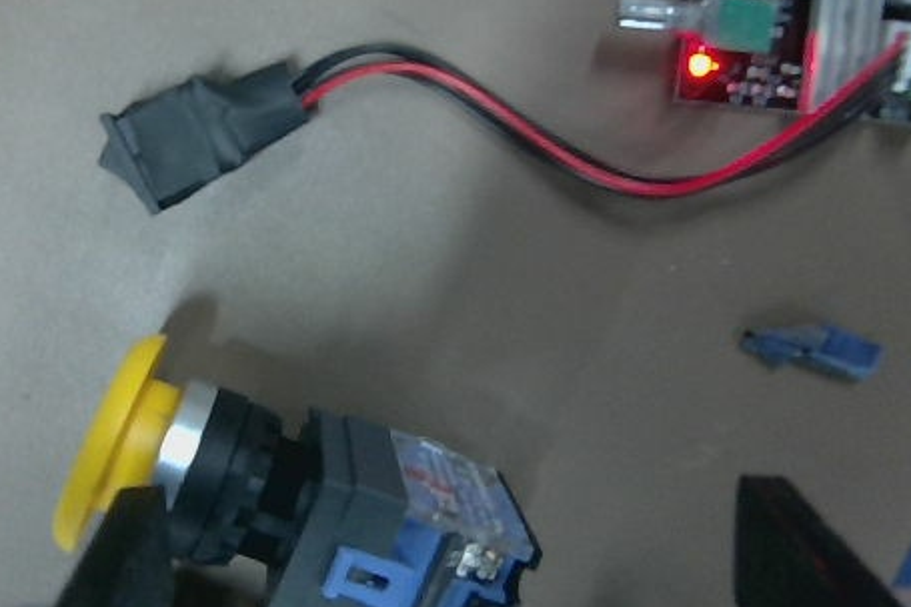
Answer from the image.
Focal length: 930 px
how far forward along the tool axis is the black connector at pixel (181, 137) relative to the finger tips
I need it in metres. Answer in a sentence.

Counting only the direction the gripper points, the black connector at pixel (181, 137) is ahead of the jaw tips by 0.02m.

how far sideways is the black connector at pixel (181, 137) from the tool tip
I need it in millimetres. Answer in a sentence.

The lateral move that lines the hand up with the black connector at pixel (181, 137) is 48mm to the left.

